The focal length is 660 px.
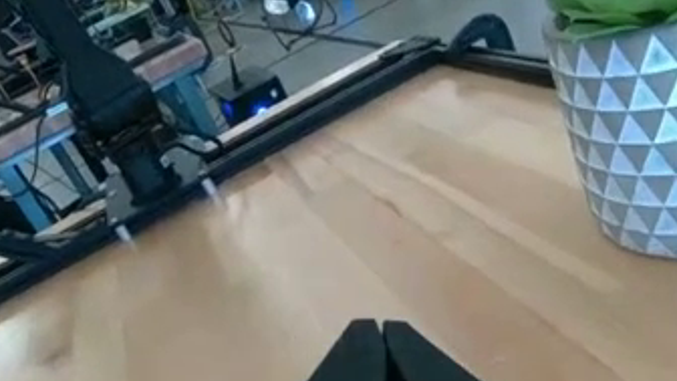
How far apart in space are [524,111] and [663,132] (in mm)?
279

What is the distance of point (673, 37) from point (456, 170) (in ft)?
0.867

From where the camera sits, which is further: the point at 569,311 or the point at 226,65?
the point at 226,65

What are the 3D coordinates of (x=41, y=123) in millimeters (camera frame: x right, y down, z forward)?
(-860, -191, 1886)

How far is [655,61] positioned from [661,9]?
2.2 cm

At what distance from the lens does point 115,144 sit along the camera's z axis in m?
0.709

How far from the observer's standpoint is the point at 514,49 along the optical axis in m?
0.746

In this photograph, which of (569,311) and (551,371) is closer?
(551,371)

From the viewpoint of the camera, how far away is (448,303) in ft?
1.277

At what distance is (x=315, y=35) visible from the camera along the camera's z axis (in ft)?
13.377

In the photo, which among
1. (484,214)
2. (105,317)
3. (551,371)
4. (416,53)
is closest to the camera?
(551,371)

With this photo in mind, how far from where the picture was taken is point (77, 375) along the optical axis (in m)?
0.493

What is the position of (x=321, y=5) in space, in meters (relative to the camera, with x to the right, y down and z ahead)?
(-0.116, -1.214, 4.408)

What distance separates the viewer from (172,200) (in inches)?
28.96

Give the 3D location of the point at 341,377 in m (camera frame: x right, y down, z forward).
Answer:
(0.000, 0.023, 0.080)

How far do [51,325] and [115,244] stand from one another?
0.138m

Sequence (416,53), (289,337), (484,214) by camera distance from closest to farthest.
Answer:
(289,337), (484,214), (416,53)

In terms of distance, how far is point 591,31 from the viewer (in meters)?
0.304

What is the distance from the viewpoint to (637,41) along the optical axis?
29.0cm

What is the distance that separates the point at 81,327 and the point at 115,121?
9.01 inches

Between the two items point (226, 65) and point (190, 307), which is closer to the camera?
point (190, 307)

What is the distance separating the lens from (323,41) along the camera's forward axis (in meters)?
3.998

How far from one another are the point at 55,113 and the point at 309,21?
8.338ft
